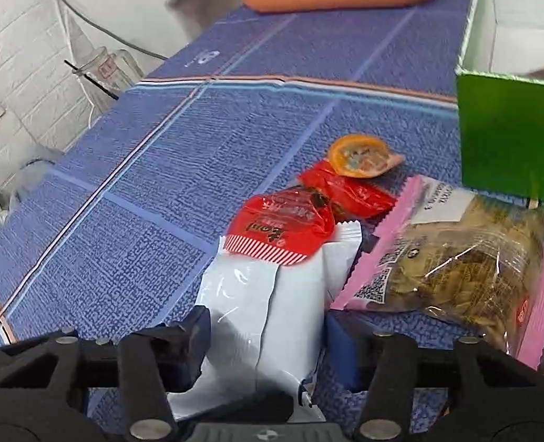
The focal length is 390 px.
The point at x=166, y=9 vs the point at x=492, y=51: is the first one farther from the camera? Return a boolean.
True
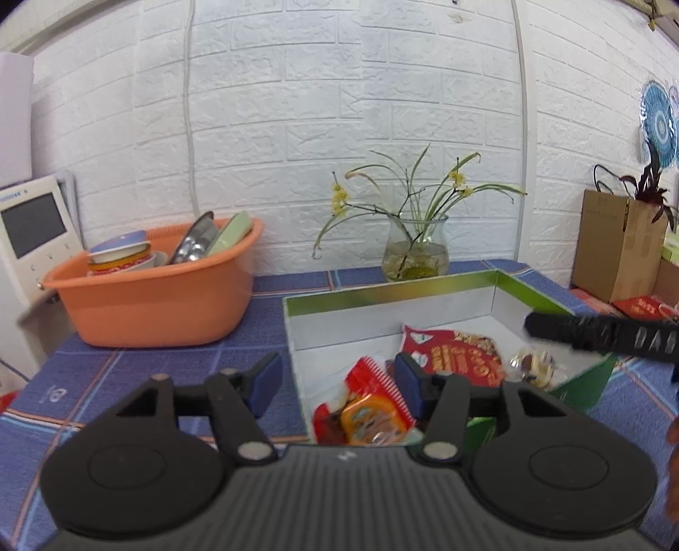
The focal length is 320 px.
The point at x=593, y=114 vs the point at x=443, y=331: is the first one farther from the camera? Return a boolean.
True
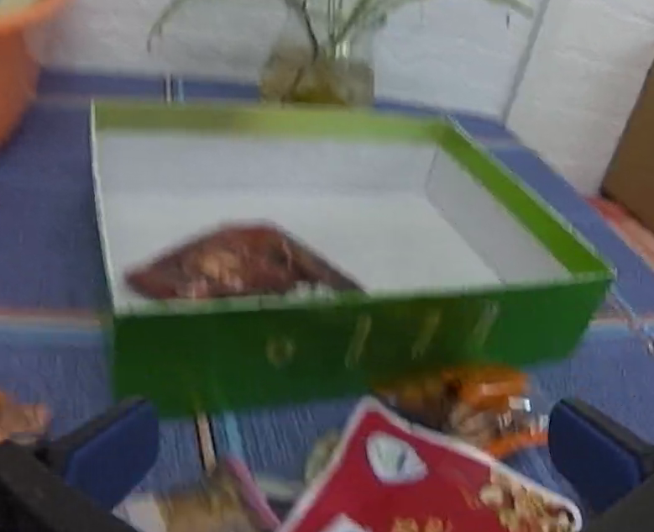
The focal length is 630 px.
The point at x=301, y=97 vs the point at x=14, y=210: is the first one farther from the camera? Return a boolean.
True
